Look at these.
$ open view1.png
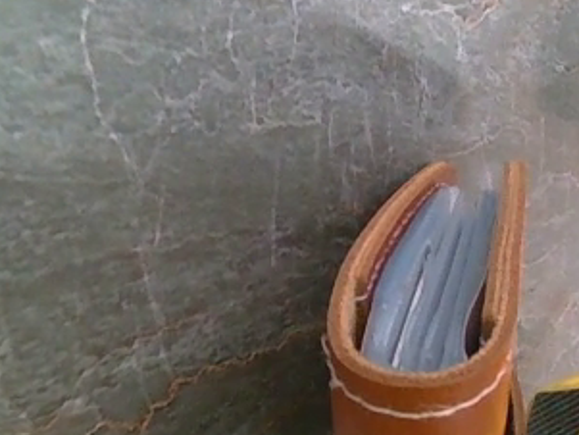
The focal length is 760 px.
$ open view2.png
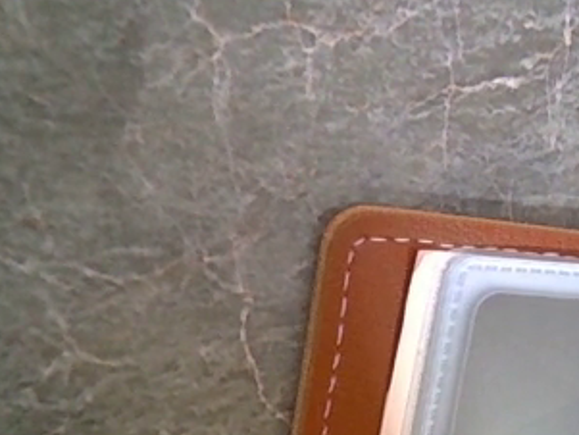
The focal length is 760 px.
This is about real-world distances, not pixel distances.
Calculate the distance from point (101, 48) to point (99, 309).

2.5cm

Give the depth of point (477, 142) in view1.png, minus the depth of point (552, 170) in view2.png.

5.1cm

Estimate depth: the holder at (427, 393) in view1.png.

6.2cm

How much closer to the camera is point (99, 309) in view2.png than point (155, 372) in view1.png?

2.3cm

